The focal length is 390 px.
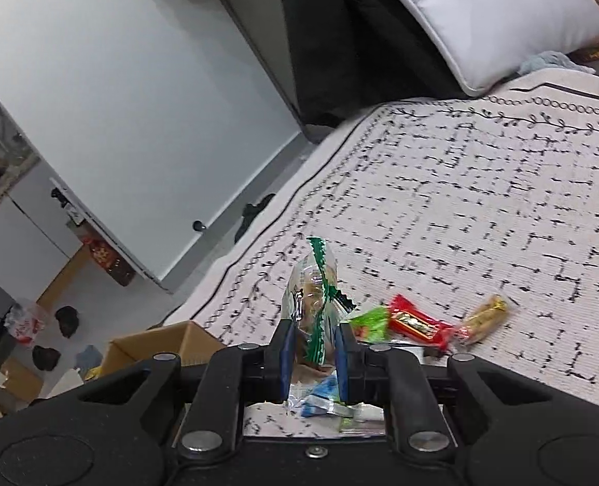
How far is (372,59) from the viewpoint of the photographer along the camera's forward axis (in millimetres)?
553

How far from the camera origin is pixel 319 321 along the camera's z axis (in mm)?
134

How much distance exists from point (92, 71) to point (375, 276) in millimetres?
1250

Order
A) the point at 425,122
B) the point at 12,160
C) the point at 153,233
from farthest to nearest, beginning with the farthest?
the point at 12,160
the point at 153,233
the point at 425,122

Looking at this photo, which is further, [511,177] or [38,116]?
[38,116]

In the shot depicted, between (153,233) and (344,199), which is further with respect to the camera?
(153,233)

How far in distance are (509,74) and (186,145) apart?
1.21 m

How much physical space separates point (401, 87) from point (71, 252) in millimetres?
2385

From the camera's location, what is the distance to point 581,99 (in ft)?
1.16

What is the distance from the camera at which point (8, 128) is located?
210.6 centimetres

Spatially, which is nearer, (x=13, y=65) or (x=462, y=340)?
(x=462, y=340)

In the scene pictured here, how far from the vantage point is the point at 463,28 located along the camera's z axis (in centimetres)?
44.9

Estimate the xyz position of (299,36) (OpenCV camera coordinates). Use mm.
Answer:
(-3, -339, 574)

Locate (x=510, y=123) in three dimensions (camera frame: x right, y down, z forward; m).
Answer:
(0.259, -0.148, 0.410)

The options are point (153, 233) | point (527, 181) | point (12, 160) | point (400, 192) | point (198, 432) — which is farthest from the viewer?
point (12, 160)

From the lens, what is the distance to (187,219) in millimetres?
1474

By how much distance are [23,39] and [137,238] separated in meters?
0.86

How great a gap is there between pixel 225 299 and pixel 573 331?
1.315 ft

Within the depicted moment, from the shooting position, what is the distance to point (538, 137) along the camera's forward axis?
38.1cm

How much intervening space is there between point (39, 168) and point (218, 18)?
4.978 ft

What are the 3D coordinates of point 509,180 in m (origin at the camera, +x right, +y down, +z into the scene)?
(0.222, -0.067, 0.365)

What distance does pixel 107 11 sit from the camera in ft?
3.54

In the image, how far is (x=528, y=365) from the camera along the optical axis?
240 mm
